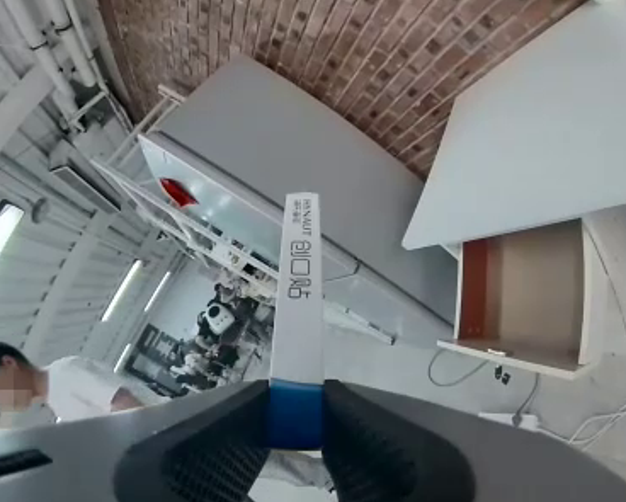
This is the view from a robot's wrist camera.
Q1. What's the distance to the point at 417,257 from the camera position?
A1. ~1003 millimeters

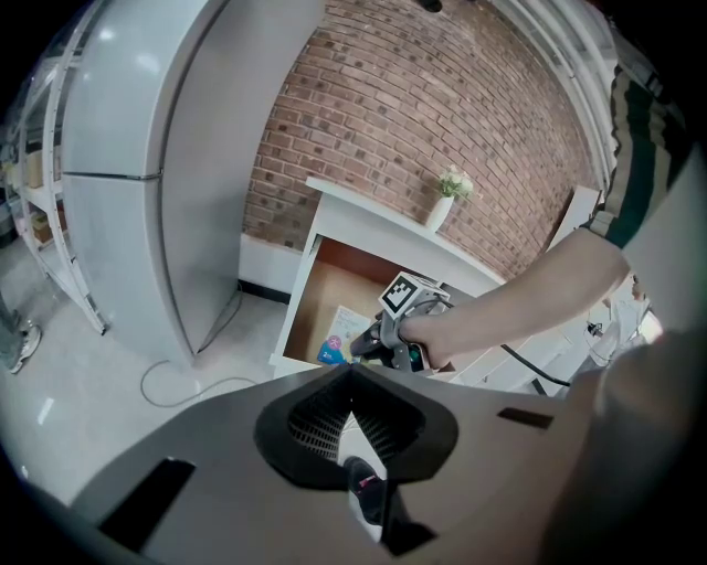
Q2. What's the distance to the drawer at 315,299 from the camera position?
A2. ~400 millimeters

